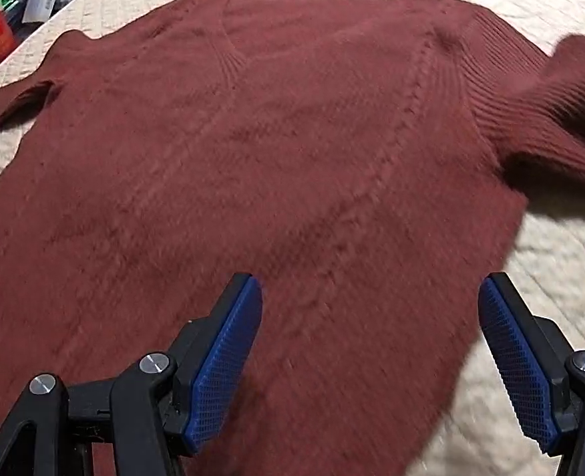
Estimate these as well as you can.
Can you tell how far the surface at (359, 453) is from the camera in m?
Answer: 0.126
distance camera the surface at (362, 236)
(in m)
Answer: 0.169
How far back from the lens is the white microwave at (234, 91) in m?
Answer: Not visible
